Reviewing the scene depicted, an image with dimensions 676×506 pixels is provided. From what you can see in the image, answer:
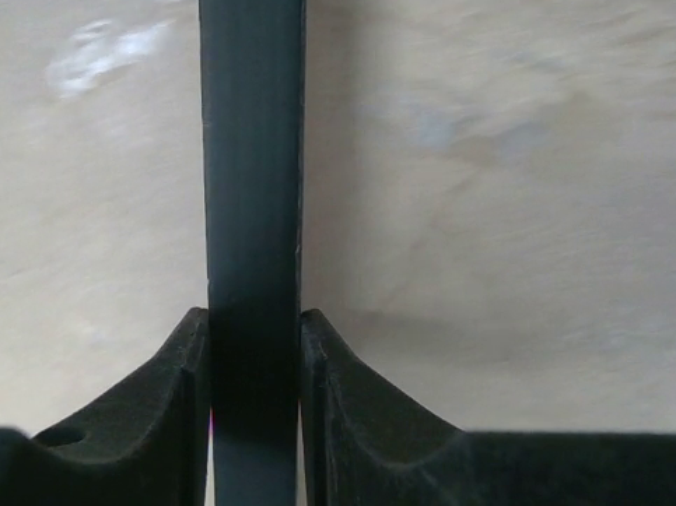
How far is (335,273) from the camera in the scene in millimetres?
156

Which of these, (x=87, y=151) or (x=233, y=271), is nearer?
(x=233, y=271)

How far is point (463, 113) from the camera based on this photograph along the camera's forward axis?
143 mm

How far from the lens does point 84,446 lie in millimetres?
66

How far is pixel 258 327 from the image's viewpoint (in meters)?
0.129

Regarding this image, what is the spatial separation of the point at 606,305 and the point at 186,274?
0.345 feet

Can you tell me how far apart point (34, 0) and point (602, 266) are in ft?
0.495

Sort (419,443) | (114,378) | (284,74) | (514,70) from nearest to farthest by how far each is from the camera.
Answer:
1. (419,443)
2. (284,74)
3. (514,70)
4. (114,378)

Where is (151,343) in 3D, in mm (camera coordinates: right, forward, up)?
(-52, 165, -25)

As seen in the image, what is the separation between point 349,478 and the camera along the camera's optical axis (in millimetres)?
64

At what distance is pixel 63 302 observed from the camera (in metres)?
0.163

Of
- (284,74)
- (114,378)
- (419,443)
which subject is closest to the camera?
(419,443)

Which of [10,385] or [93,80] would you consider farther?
[10,385]

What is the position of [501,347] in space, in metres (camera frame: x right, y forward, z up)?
(0.041, 0.160, -0.024)

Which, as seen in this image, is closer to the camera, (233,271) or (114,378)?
(233,271)

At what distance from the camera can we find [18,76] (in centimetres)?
14.5

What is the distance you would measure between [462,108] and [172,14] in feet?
0.232

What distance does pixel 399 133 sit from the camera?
0.145m

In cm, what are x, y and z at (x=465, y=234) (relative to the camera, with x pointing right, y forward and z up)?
(3.0, 15.2, 0.5)

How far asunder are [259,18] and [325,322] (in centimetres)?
6.3

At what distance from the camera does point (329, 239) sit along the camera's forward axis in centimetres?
15.4

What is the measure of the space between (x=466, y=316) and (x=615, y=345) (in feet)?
0.120

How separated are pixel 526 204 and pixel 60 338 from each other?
13.0cm
